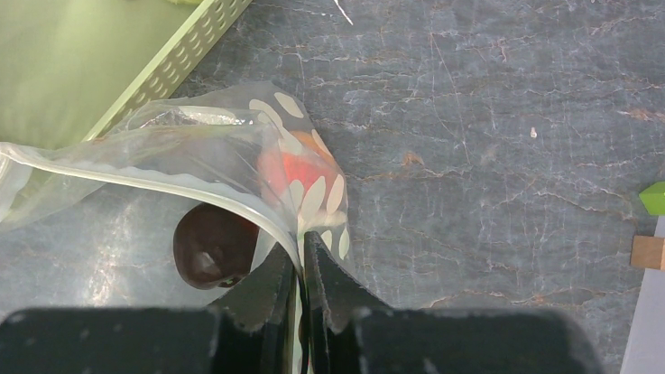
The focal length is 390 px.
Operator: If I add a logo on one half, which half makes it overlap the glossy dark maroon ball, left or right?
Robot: left
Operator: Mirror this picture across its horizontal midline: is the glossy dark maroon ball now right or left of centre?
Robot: left
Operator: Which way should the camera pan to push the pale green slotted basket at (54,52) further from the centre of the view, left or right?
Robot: right
